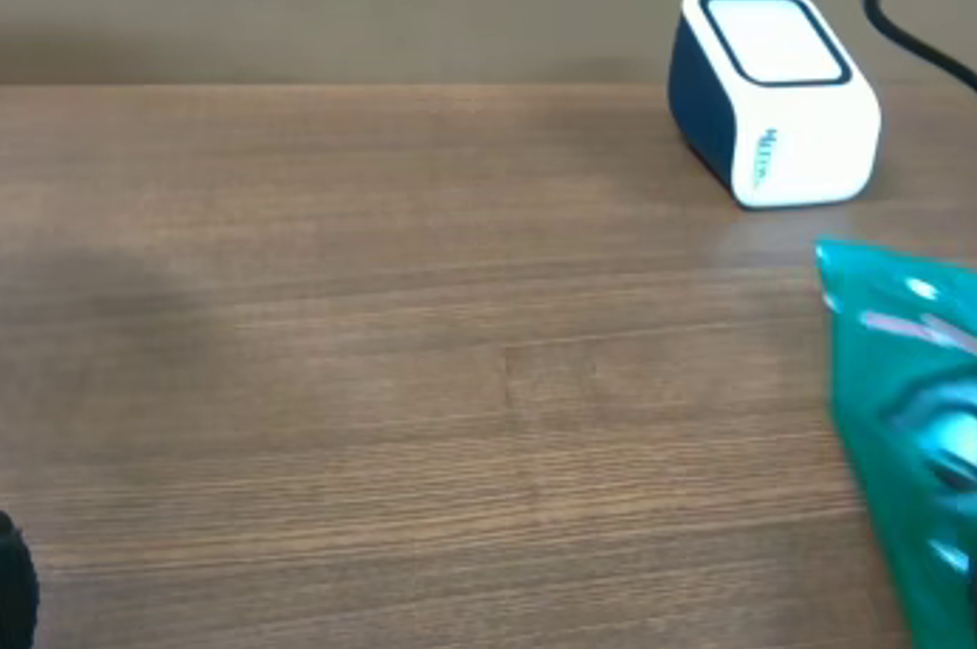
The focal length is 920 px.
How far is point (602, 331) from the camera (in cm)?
39.9
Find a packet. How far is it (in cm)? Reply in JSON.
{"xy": [958, 430], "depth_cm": 35.2}
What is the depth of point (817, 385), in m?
0.378
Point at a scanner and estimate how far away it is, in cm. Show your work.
Position in the image: (772, 94)
Endpoints: (667, 97), (873, 97)
Size in pixels = 873 − 667 = 206 px
Actual size ≈ 11.6 cm
Depth = focal length × actual size ÷ size in pixels = 920 × 11.6 ÷ 206 = 51.8 cm
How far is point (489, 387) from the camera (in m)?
0.361
